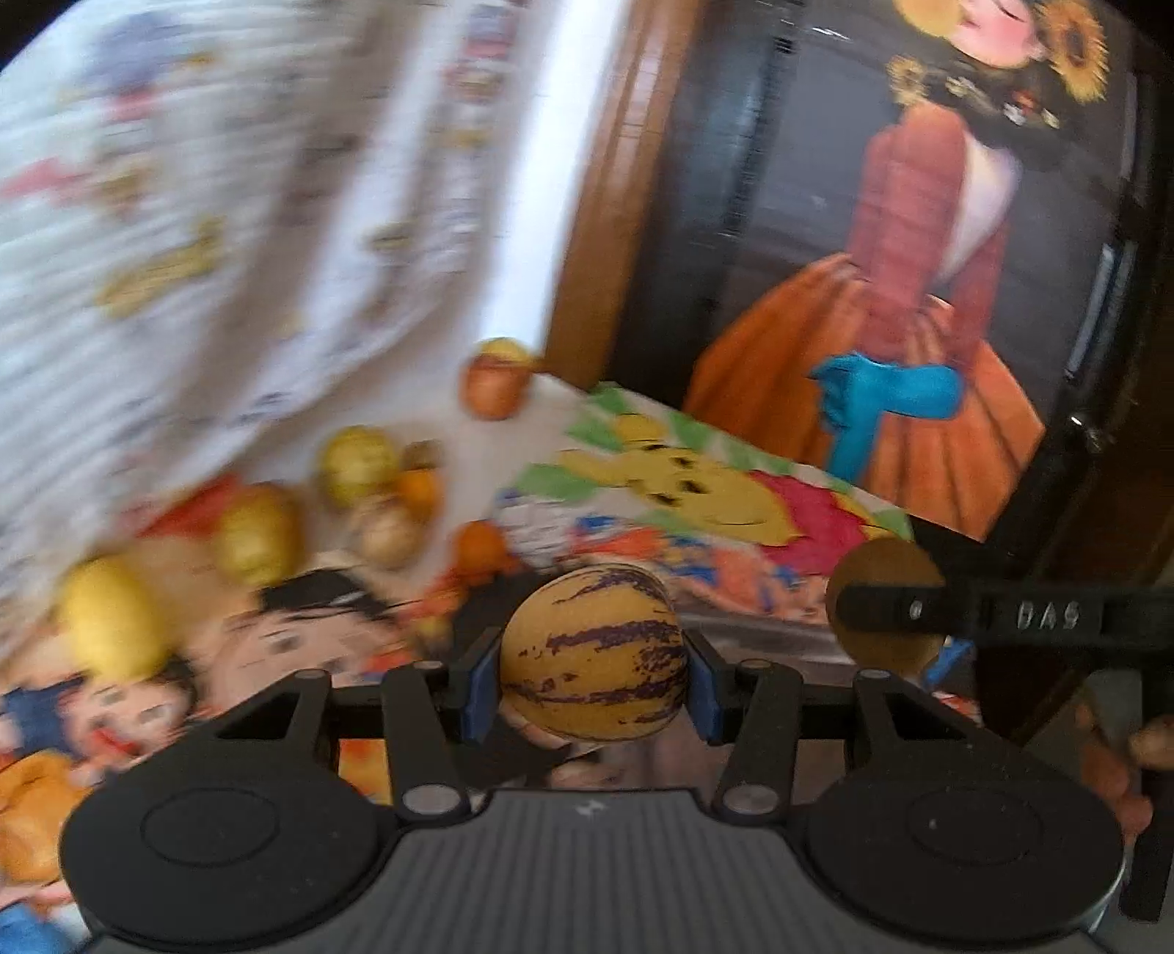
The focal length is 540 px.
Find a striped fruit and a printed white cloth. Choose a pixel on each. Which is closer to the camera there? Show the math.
Striped fruit: at (593, 654), depth ~ 12.1 cm
Printed white cloth: at (238, 194), depth ~ 17.2 cm
Comparison: 12.1 < 17.2
Closer to the camera: striped fruit
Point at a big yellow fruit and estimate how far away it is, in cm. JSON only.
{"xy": [360, 459], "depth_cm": 30.7}
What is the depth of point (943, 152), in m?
0.53
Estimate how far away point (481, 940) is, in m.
0.04
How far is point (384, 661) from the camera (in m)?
0.24
